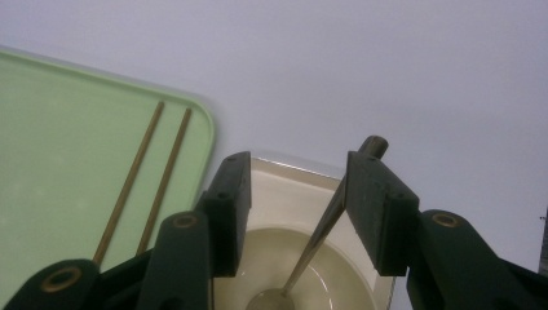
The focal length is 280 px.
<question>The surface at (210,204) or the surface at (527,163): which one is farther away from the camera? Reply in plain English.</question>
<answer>That's the surface at (527,163).</answer>
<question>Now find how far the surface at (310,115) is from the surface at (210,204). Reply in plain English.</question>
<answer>Somewhere around 179 millimetres.</answer>
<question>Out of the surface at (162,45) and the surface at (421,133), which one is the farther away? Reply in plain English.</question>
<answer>The surface at (162,45), by depth.</answer>
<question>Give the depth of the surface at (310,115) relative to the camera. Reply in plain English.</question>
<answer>239 millimetres from the camera.</answer>
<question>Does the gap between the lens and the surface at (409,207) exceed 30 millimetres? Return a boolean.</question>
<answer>True</answer>
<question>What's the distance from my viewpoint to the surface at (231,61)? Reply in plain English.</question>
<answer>It's 259 millimetres away.</answer>
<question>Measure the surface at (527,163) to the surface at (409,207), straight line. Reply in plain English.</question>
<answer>Approximately 208 millimetres.</answer>
